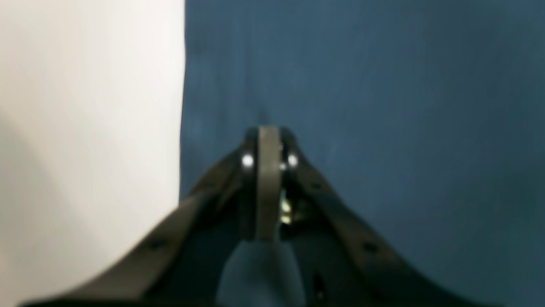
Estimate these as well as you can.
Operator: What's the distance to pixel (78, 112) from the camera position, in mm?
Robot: around 191 mm
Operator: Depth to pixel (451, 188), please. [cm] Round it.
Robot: around 18 cm
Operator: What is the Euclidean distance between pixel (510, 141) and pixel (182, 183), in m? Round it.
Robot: around 0.22 m
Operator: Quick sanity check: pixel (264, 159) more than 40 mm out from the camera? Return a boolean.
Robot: true
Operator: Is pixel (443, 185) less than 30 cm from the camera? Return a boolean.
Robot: true
